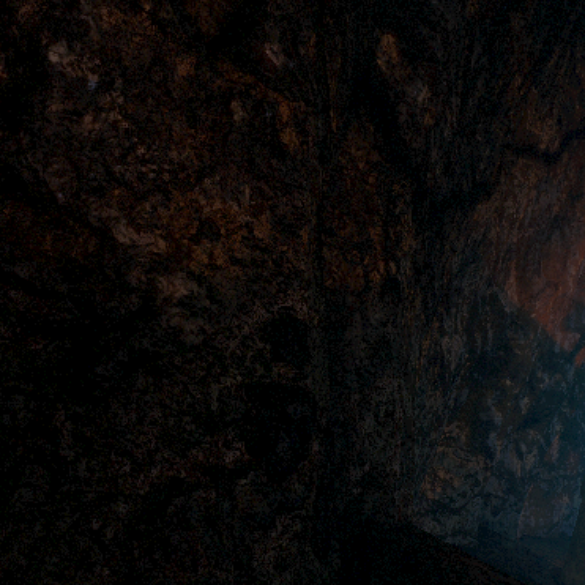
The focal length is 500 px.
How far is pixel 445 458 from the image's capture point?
180 inches

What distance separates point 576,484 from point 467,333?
504 centimetres

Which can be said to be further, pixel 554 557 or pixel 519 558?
pixel 554 557

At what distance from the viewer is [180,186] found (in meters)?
1.22

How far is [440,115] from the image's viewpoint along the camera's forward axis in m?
2.36

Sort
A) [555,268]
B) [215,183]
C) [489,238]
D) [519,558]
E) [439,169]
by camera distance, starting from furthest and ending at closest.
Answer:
[519,558]
[555,268]
[489,238]
[439,169]
[215,183]

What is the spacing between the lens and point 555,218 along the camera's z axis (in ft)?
14.5

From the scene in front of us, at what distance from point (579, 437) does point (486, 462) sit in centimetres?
327

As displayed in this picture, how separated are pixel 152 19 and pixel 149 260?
61 centimetres

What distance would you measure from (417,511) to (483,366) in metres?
1.33

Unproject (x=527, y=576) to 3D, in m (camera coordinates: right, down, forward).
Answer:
(1.98, 2.41, 4.61)

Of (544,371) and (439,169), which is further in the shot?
(544,371)

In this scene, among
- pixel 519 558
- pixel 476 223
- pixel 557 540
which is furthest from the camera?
pixel 557 540

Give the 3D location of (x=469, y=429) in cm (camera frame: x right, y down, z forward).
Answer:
(153, 120, 466)

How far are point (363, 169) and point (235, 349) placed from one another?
1.13m

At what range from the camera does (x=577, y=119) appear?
4.15 meters

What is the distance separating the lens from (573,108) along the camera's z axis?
4045 millimetres

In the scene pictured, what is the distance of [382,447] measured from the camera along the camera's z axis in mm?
1941

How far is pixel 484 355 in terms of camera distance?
4.44m

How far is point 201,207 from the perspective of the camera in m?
1.24

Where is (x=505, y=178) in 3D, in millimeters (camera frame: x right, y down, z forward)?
(1376, -752, 3421)

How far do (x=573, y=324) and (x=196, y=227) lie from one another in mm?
4925
